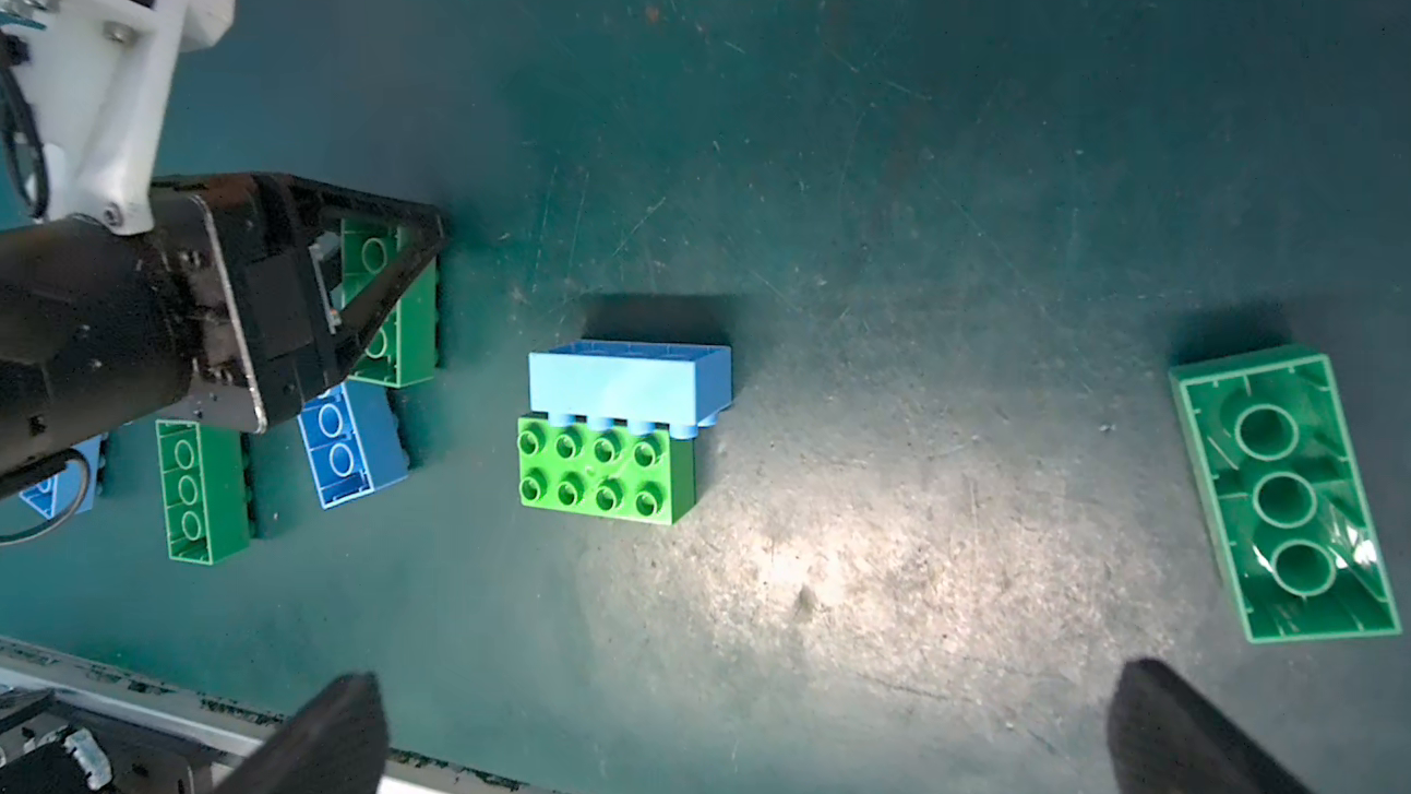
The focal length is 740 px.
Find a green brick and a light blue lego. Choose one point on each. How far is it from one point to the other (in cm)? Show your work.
Green brick: pixel (1287, 508), depth: about 17.8 cm
Light blue lego: pixel (640, 384), depth: about 23.5 cm
Offset across the image: about 16.4 cm
Depth offset = 23.5 - 17.8 = 5.7 cm
Straight-line distance = sqrt(offset across the image^2 + depth offset^2) = sqrt(16.4^2 + 5.7^2) = 17.4 cm
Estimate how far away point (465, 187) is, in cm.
29.6
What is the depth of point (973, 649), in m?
0.23
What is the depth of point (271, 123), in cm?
33.7
